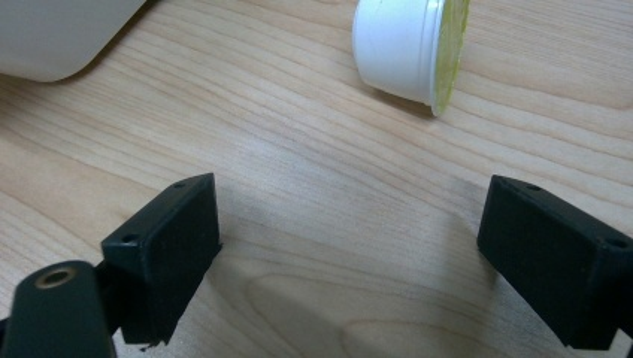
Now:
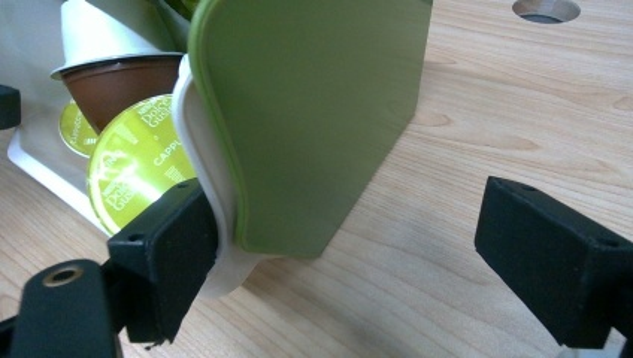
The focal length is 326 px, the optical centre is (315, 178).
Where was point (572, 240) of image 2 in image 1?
on the gripper
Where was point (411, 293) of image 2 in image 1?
[267, 13]
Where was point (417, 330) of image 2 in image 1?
[269, 36]
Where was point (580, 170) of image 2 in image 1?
out of view
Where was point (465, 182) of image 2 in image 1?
out of view
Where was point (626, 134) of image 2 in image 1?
out of view
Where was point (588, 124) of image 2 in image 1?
out of view
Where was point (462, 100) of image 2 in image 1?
out of view
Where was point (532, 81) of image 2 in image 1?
out of view
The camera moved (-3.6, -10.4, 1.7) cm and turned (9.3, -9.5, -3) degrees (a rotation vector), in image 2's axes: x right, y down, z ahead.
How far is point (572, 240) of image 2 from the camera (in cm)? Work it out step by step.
Match in image 1: it moves with the camera, so can't triangulate
Estimated depth ≈ 6.6 cm
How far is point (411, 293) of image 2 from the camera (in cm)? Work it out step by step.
Match in image 1: (267, 13)
Lens distortion: small
Without the rotation = (267, 13) rotated by (-9.3, 9.5, 3) degrees = (330, 75)
Disparity in y = 75 - 293 = -218 px
Pixels from centre = 75 - 178 = -103 px
Depth = (focal length · move down - pixels from centre · move ahead) / disparity = (326 · (-10.4) - (-103) · 1.7) / (-218) = (-3390.4 - (-175.1)) / (-218) = -3215.3 / (-218) = 14.7 cm
